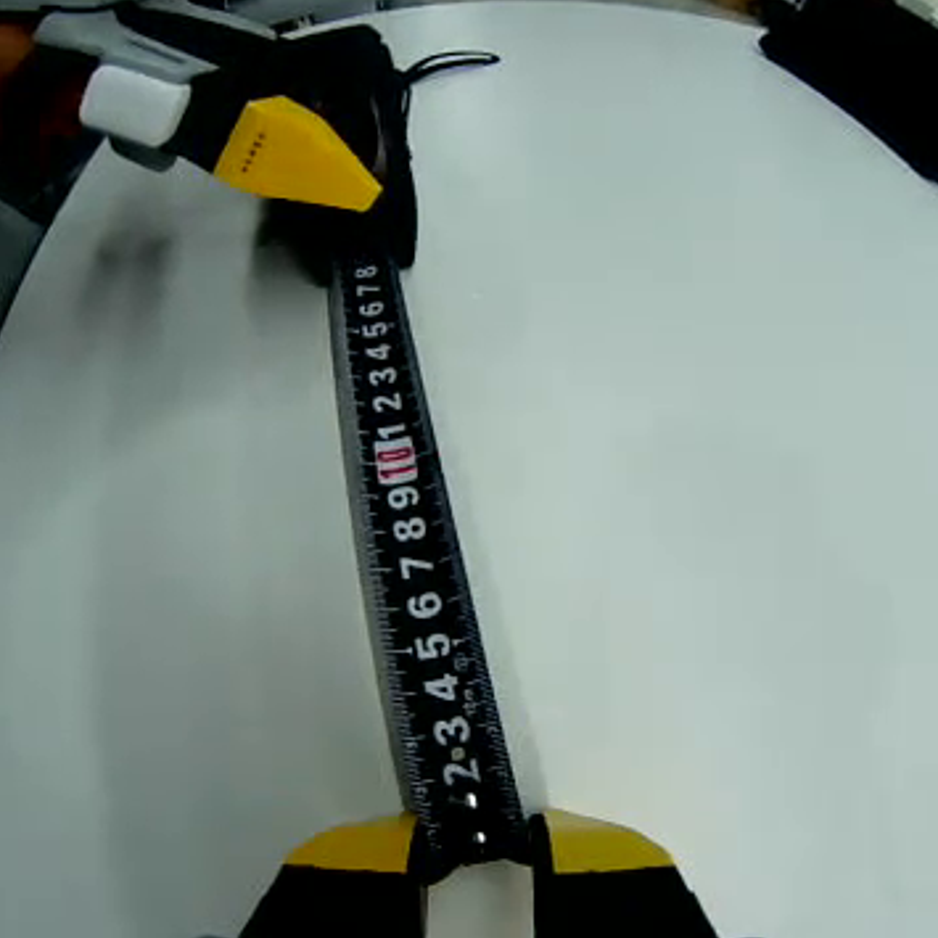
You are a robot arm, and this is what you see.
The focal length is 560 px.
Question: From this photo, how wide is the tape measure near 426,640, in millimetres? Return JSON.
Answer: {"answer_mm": 23}

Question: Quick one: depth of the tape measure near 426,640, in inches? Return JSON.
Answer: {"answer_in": 5.0}

